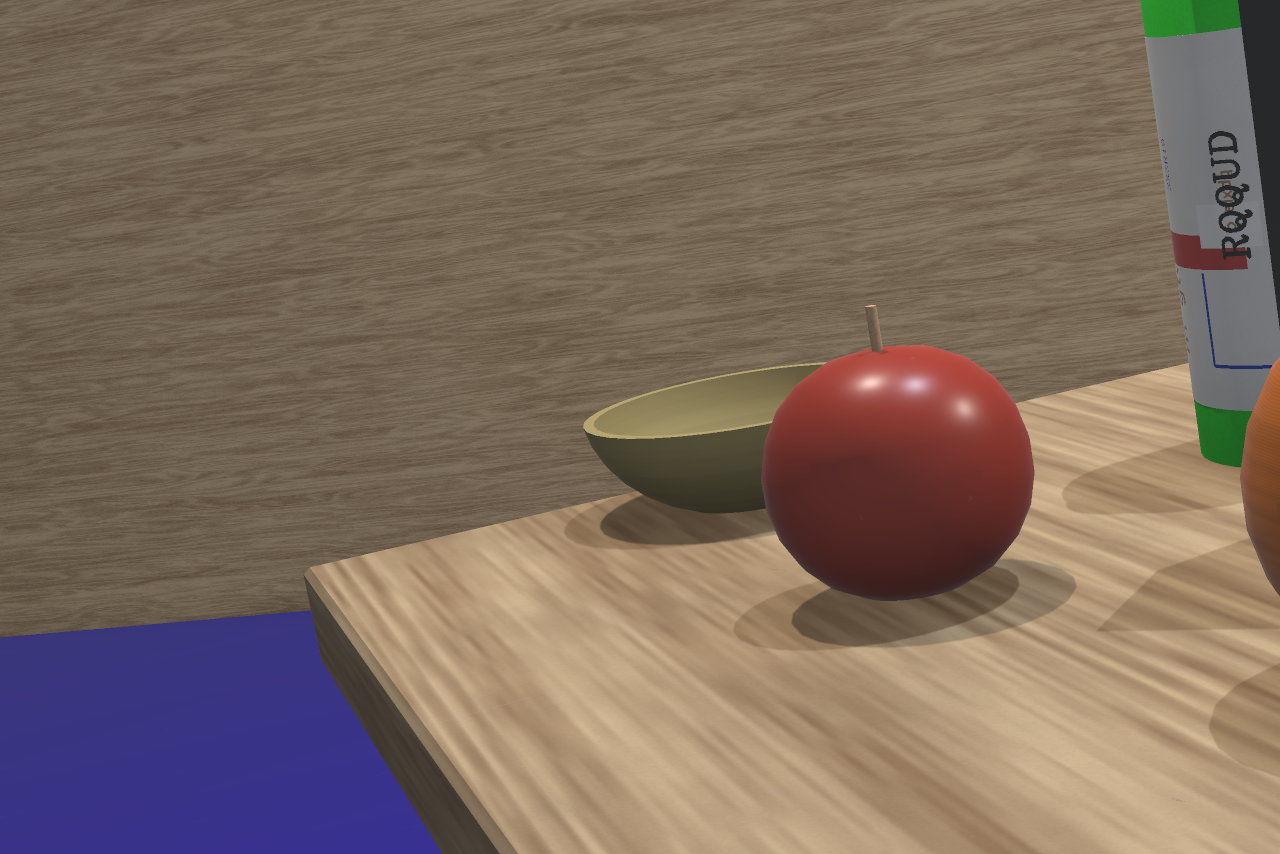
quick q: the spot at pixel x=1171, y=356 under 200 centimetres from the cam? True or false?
false
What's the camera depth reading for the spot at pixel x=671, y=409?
~68.7 centimetres
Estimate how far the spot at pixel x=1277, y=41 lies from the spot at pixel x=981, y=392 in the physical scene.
~9.6 centimetres
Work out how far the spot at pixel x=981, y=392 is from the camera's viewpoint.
~50.3 centimetres
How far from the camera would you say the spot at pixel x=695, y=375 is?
~398.6 centimetres
